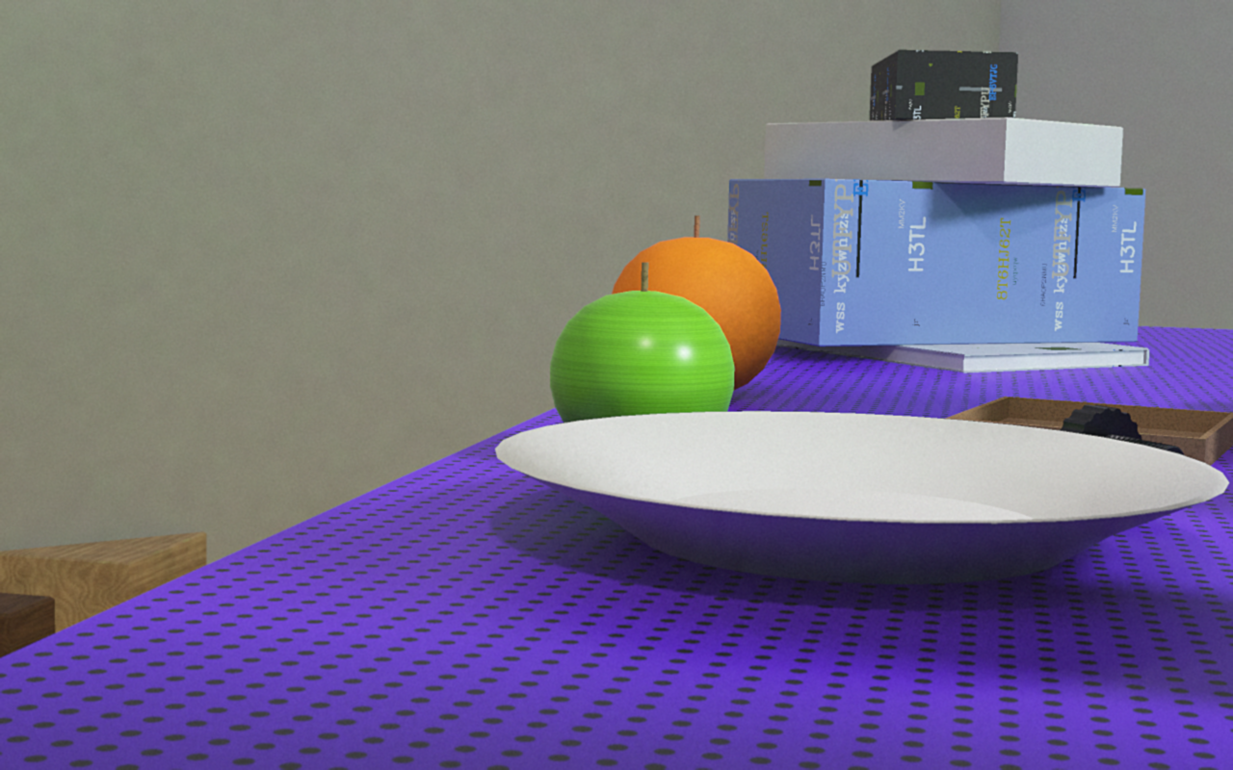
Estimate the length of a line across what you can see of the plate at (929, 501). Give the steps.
Actual size ≈ 14.9 cm
Edges: (545, 484), (1173, 512)
Size in the image = √((1173 − 545)² + (512 − 484)²) = 629 px
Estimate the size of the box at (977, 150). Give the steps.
Actual size ≈ 21.8 cm
Edges: (765, 145), (1120, 154)
Size in the image = √((1120 − 765)² + (154 − 145)²) = 355 px
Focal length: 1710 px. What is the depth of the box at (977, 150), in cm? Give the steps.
Distance = focal length × actual size / size in the image = 1710 × 21.8 / 355 = 105.0 cm
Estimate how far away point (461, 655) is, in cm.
34.1
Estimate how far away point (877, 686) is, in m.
0.326
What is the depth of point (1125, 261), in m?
1.060
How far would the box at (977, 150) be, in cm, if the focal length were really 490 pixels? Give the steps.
Distance = focal length × actual size / size in the image = 490 × 21.8 / 355 = 30.1 cm
